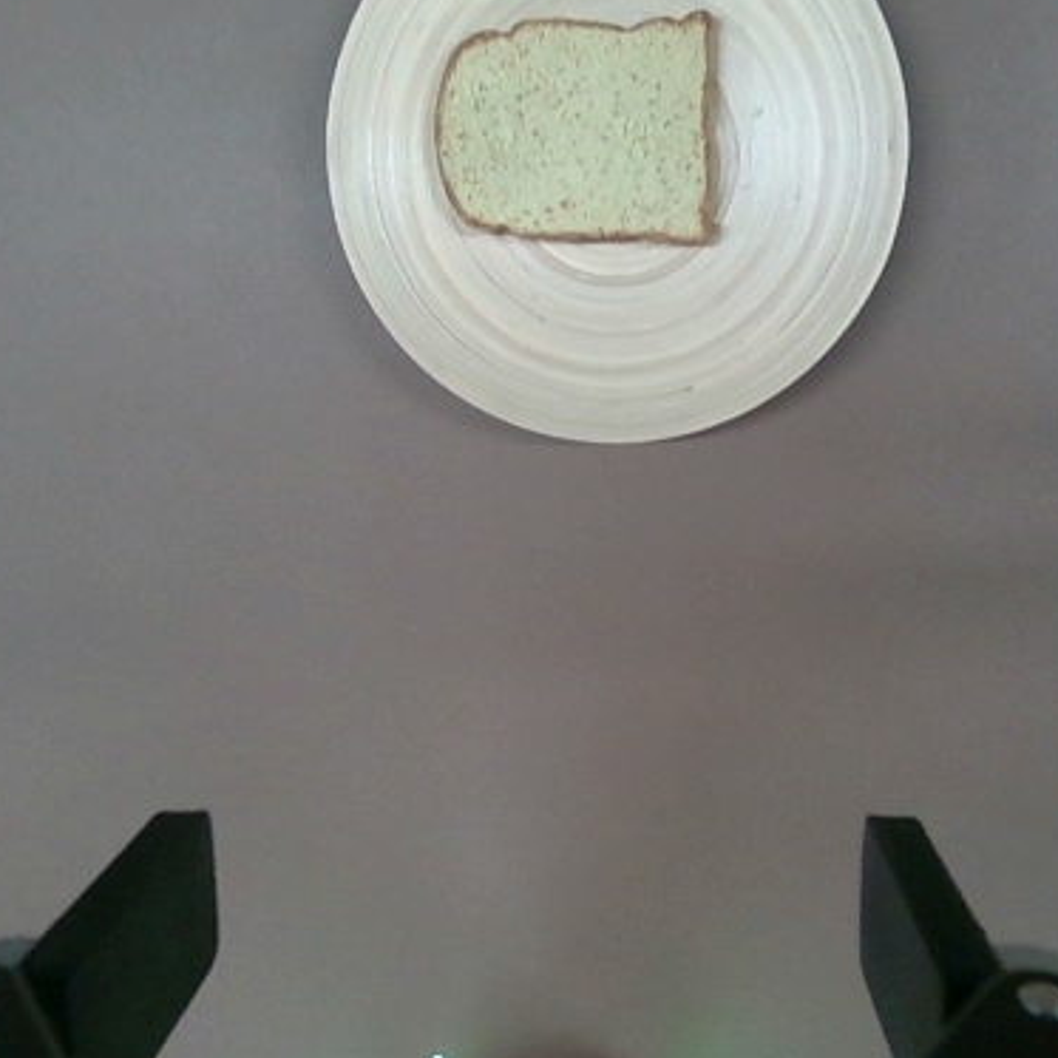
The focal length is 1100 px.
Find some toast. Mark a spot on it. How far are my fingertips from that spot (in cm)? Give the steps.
Where the fingertips would meet: at (538, 881), depth ≈ 16.4 cm
Toast: at (577, 126), depth ≈ 57.5 cm
Ahead = object depth − fingertip depth = 57.5 − 16.4 = 41.1 cm
Right of the fingertips ≈ -0.6 cm
Down from the fingertips ≈ -24.0 cm
Total distance = √(ahead² + right² + down²) = √(41.1² + (-0.6)² + (-24.0)²) = 47.6 cm
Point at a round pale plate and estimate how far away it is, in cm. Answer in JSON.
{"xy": [801, 285], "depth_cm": 59.0}
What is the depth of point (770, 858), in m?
0.669
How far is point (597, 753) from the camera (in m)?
0.664
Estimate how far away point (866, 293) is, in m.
0.584
